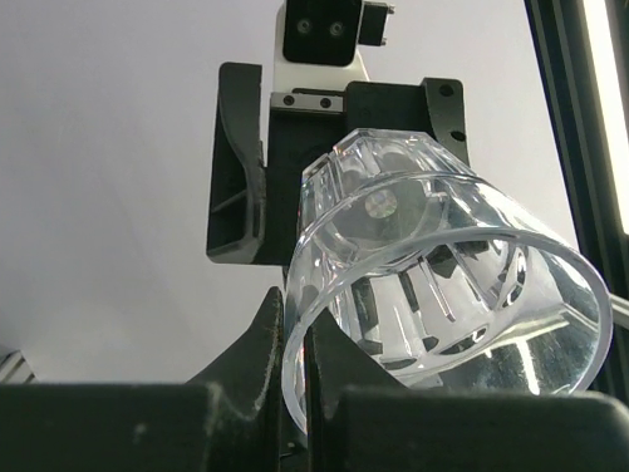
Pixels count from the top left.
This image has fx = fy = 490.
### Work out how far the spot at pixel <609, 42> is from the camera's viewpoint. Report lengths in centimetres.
roughly 206.0 cm

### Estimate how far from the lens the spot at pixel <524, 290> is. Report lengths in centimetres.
roughly 14.8 cm

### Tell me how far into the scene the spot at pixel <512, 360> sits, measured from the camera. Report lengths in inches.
roughly 5.8 in

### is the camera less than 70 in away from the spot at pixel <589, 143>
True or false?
false

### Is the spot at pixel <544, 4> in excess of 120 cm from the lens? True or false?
true

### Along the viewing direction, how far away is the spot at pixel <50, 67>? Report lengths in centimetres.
roughly 66.0 cm

